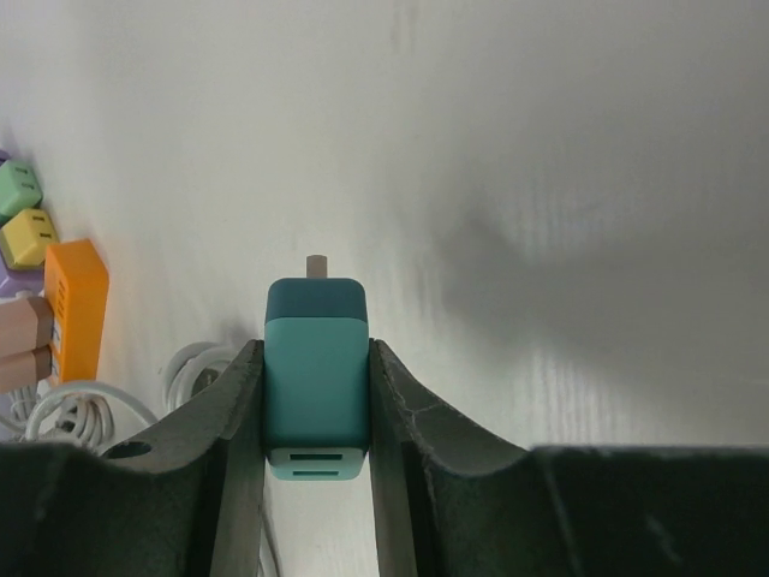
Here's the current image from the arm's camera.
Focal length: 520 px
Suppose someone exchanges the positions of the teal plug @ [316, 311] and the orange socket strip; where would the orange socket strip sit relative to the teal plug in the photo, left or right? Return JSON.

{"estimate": "right"}

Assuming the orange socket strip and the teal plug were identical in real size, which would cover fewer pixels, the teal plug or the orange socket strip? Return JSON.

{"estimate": "the orange socket strip"}

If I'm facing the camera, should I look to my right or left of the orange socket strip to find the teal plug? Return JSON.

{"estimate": "left"}

